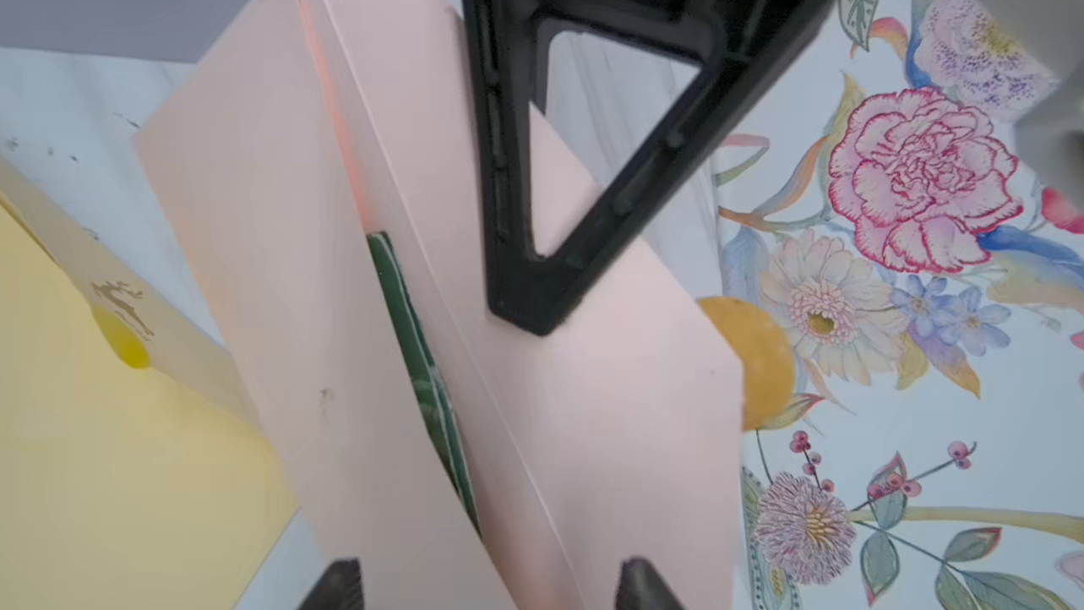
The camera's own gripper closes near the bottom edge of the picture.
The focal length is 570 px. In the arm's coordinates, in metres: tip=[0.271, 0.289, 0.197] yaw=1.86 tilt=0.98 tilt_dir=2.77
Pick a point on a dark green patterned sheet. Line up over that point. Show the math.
Dark green patterned sheet: at (426, 367)
Spot straight below the gripper: (179, 498)
Error right in the image ~ 0.008 m
Error up in the image ~ 0.038 m
Image right, in the arm's axes = (cos(yaw), sin(yaw)) = (cos(1.86), sin(1.86)) = (-0.285, 0.958)
Image up, in the arm's axes = (-sin(yaw), cos(yaw)) = (-0.958, -0.285)
Move = error right * image right + error up * image up = 0.008 * (-0.285, 0.958) + 0.038 * (-0.958, -0.285) = (-0.039, -0.003) m
Goal = tip + move = (0.271, 0.289) + (-0.039, -0.003) = (0.232, 0.286) m
Length of the move = sqrt((-0.039)**2 + (-0.003)**2) = 0.039 m
Already lined up (within 0.02 m)? 0.039 >= 0.02, so no
